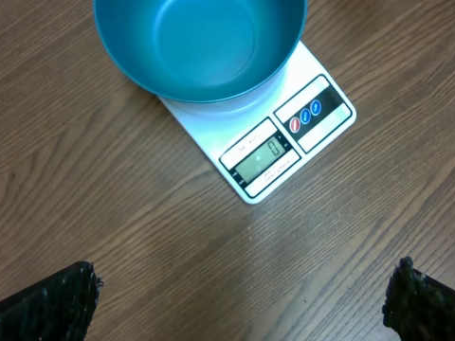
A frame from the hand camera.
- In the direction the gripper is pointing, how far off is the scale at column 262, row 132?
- The approach depth from the fingertips to the scale at column 262, row 132 is about 22.9 cm.
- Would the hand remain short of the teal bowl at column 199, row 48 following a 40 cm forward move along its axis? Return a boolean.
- false
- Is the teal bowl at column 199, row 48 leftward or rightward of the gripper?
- To bring the tool in line with the teal bowl at column 199, row 48, nudge it left.
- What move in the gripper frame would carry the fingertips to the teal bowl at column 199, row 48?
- The hand-frame displacement from the fingertips to the teal bowl at column 199, row 48 is 4.7 cm left, 4.8 cm up and 25.1 cm forward.
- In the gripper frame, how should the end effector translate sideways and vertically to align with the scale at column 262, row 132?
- To line the gripper up with the scale at column 262, row 132 in its own frame, it should move 1.5 cm right and 3.0 cm down.
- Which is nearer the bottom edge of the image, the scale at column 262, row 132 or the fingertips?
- The fingertips are closer to the bottom edge than the scale at column 262, row 132.
